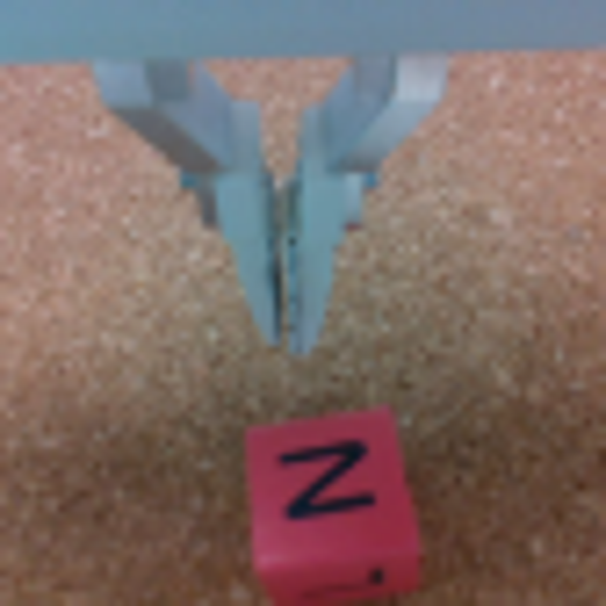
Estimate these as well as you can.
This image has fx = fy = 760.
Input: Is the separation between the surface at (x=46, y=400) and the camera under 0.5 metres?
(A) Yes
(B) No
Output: (A)
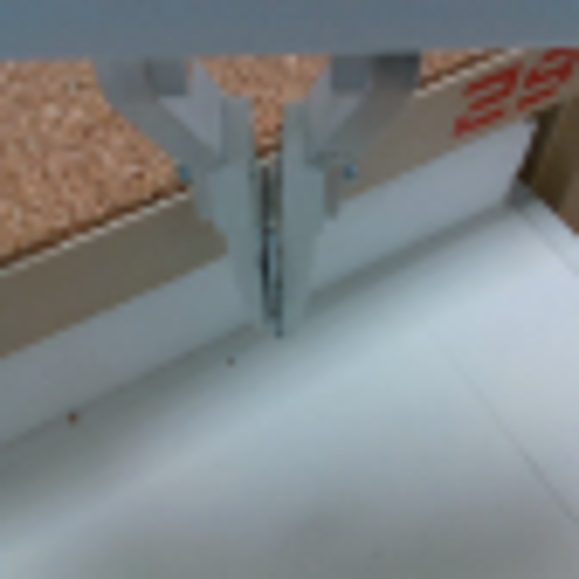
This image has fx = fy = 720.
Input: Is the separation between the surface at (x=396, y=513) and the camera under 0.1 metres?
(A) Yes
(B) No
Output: (B)
